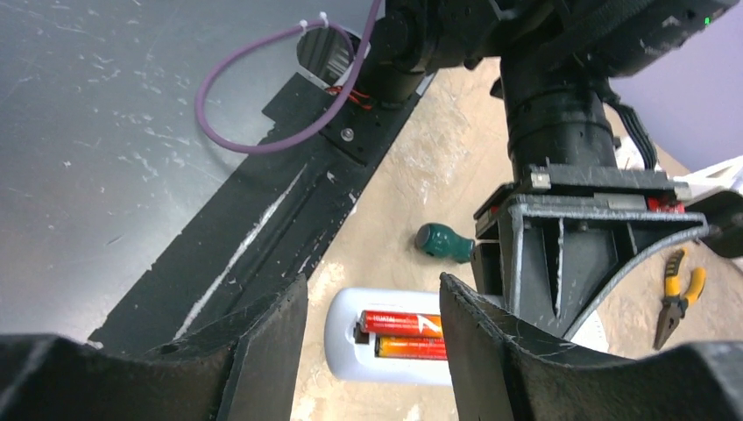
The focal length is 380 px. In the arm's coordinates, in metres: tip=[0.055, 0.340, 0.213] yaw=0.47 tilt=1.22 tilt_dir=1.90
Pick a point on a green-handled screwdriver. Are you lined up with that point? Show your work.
Green-handled screwdriver: at (440, 241)
Where the gripper would land, going straight down: (341, 300)
Gap right in the picture: about 0.128 m
Gap up in the picture: about 0.081 m
Picture right, in the arm's axes = (cos(yaw), sin(yaw)) = (cos(0.47), sin(0.47)) = (0.892, 0.453)
Picture up, in the arm's axes = (-sin(yaw), cos(yaw)) = (-0.453, 0.892)
Move = gap right * picture right + gap up * picture up = 0.128 * (0.892, 0.453) + 0.081 * (-0.453, 0.892) = (0.077, 0.130) m
Target = tip + move = (0.055, 0.340) + (0.077, 0.130) = (0.132, 0.470) m
Distance to move = sqrt(0.077^2 + 0.130^2) = 0.151 m
Lined up (within 0.02 m)? 0.151 >= 0.02, so no
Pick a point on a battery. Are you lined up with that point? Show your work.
Battery: at (388, 324)
Where the gripper would land, going straight down: (341, 300)
Gap right in the picture: about 0.019 m
Gap up in the picture: about -0.012 m
Picture right, in the arm's axes = (cos(yaw), sin(yaw)) = (cos(0.47), sin(0.47)) = (0.892, 0.453)
Picture up, in the arm's axes = (-sin(yaw), cos(yaw)) = (-0.453, 0.892)
Move = gap right * picture right + gap up * picture up = 0.019 * (0.892, 0.453) + (-0.012) * (-0.453, 0.892) = (0.022, -0.002) m
Target = tip + move = (0.055, 0.340) + (0.022, -0.002) = (0.077, 0.338) m
Distance to move = sqrt(0.022^2 + (-0.002)^2) = 0.022 m
Lined up (within 0.02 m)? 0.022 >= 0.02, so no
